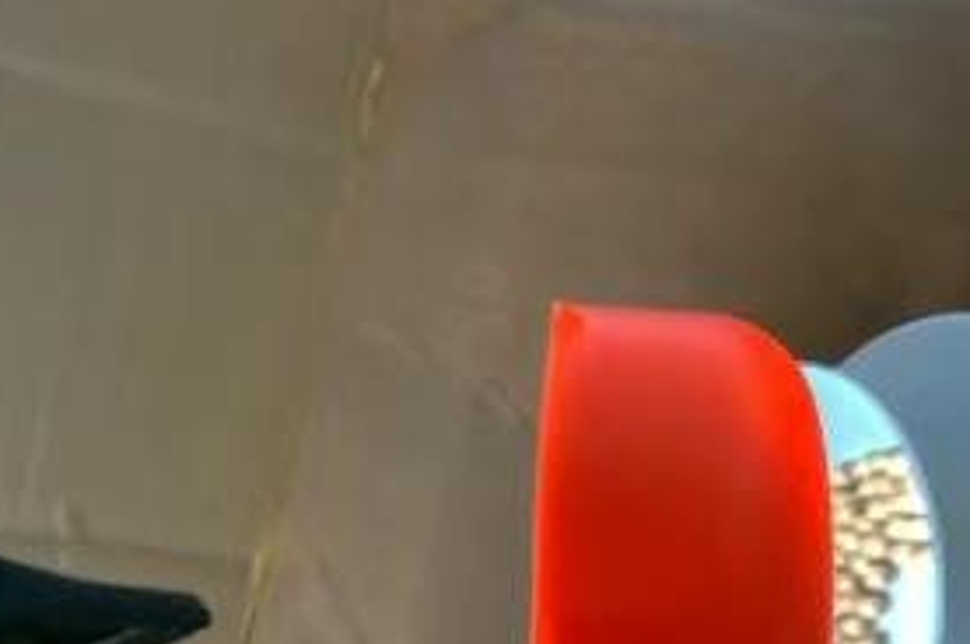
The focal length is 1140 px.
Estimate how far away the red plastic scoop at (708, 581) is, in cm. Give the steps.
True size ~ 3.0 cm
Opposite edges: (536, 573), (830, 587)
Apparent size = sqrt((830 - 536)**2 + (587 - 573)**2) = 294 px
Distance from the camera = focal length * true size / apparent size = 1140 * 3.0 / 294 = 11.6 cm
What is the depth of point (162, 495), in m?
1.01
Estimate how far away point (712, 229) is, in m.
0.47
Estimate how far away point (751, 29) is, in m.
0.47
